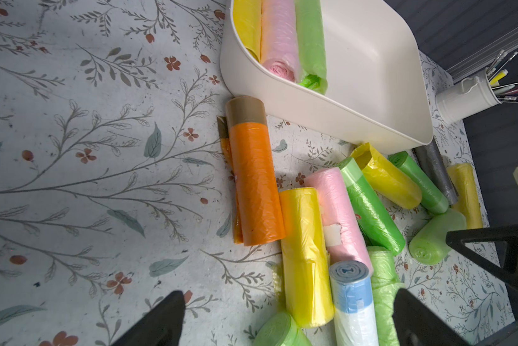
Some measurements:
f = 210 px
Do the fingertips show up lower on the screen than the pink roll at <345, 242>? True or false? true
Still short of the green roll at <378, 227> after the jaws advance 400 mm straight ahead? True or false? false
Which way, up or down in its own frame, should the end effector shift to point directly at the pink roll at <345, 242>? down
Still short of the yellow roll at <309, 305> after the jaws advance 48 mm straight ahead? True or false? true
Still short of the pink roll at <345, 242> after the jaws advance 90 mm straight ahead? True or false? true
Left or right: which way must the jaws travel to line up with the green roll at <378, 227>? right
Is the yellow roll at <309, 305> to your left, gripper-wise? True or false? false
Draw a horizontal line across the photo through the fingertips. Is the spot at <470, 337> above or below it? below
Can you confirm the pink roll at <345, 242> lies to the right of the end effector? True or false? true
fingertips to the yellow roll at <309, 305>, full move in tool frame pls right by 22 mm, down by 107 mm, forward by 70 mm
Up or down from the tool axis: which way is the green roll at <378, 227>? down
